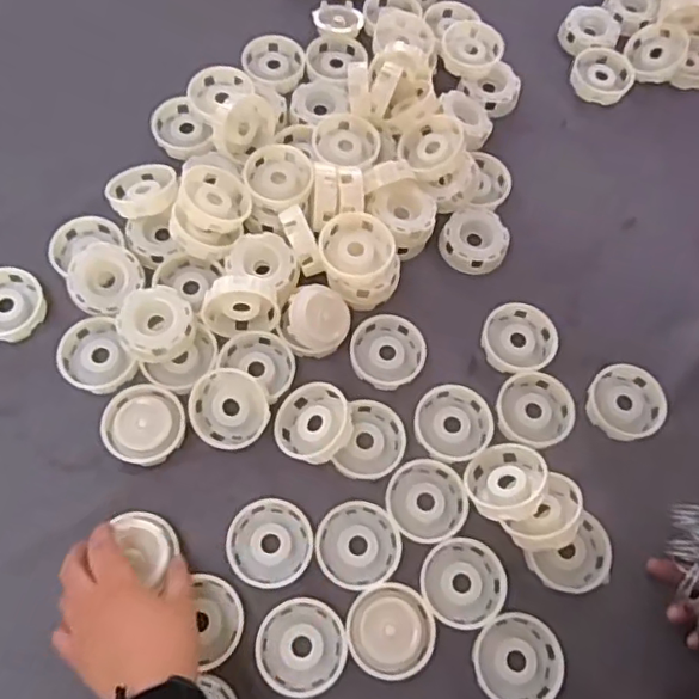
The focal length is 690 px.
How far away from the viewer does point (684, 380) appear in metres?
0.646

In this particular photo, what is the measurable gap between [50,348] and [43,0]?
0.439 m

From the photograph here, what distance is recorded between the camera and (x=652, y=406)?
0.614 m

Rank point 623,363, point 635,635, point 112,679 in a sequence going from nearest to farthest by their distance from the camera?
point 112,679
point 635,635
point 623,363

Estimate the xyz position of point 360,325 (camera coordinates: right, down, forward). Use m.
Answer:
(0.010, -0.022, 0.632)

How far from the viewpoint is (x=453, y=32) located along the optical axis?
2.506 feet

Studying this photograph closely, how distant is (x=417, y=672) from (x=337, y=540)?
0.372ft

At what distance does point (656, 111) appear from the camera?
0.762 meters

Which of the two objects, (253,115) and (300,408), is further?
(253,115)

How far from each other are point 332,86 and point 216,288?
28.4 cm

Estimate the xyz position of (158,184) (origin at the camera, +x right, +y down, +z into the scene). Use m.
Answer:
(-0.186, -0.160, 0.673)

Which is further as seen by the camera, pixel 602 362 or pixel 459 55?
pixel 459 55

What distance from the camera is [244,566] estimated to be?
0.552 meters

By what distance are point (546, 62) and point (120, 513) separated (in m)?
0.637

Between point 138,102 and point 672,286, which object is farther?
point 138,102

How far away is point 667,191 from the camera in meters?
0.714

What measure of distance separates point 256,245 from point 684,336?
0.407m

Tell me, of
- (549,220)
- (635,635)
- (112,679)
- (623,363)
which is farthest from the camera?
(549,220)

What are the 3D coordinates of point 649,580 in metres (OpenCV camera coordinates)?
(0.237, 0.182, 0.552)

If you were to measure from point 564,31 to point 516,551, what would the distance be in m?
0.587

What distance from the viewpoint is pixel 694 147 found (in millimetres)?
741

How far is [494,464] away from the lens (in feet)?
1.940

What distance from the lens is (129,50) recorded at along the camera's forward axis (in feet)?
2.554
